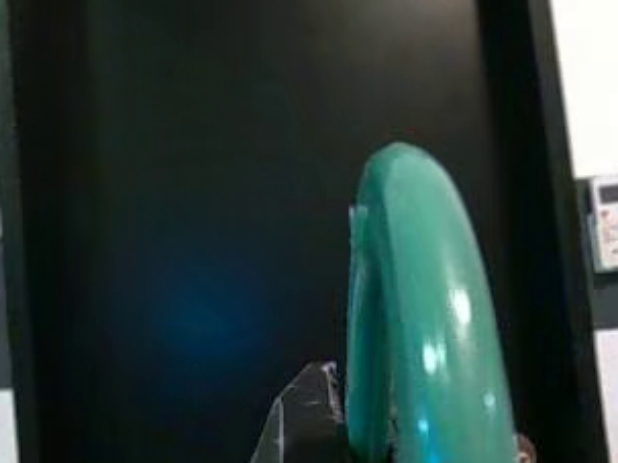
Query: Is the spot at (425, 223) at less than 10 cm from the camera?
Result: Yep.
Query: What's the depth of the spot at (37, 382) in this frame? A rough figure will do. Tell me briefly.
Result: About 112 cm.
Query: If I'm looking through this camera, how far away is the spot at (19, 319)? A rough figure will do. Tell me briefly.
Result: 112 cm.
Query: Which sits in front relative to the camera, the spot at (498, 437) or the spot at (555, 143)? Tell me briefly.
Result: The nearer one is the spot at (498, 437).
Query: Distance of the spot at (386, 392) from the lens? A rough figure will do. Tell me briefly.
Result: The camera is 8 cm from the spot at (386, 392).
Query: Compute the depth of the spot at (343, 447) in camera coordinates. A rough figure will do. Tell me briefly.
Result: 8 cm or so.
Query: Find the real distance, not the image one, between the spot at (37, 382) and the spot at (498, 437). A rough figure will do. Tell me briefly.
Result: It comes to 115 cm.
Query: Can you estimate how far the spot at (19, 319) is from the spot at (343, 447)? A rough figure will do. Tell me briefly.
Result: Roughly 112 cm in a straight line.
